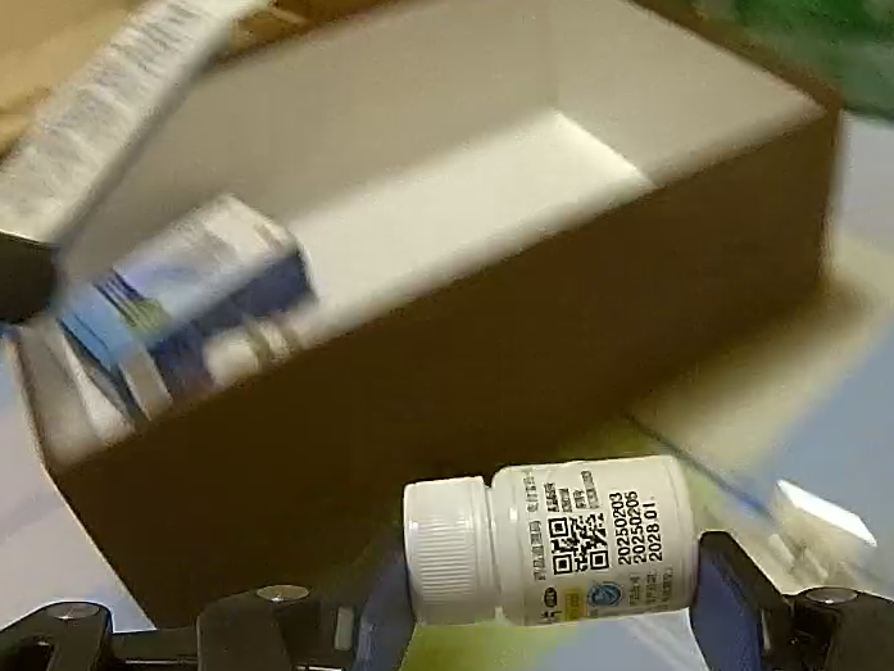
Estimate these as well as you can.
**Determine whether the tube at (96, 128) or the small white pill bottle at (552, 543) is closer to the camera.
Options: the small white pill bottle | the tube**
the small white pill bottle

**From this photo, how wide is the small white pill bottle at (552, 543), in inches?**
0.9 in.

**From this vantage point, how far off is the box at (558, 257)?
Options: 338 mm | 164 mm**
338 mm

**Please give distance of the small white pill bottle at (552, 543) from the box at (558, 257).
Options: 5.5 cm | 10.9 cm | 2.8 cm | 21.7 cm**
21.7 cm

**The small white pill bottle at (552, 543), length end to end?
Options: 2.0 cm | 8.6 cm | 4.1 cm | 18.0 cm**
4.1 cm

